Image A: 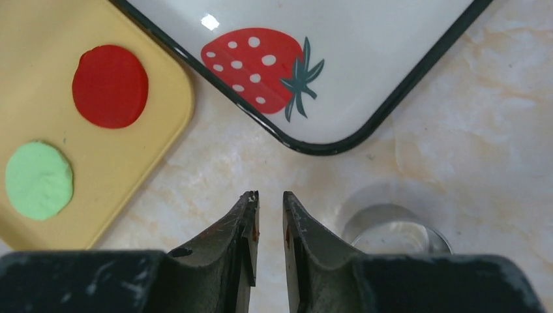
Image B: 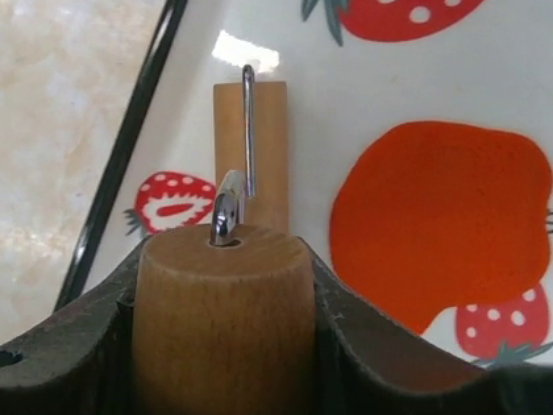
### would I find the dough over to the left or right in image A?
Left

